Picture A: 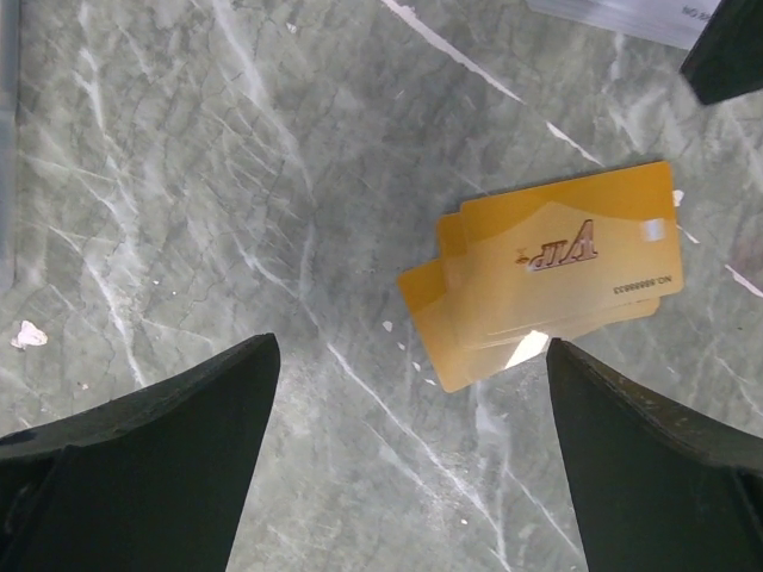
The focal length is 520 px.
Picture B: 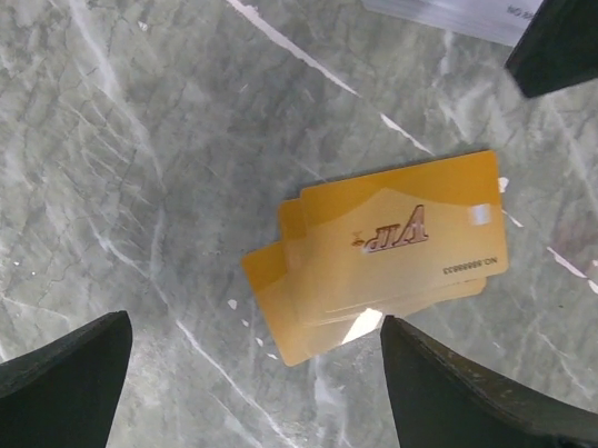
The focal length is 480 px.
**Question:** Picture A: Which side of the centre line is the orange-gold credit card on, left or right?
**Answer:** right

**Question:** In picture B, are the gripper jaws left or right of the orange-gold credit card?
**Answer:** left

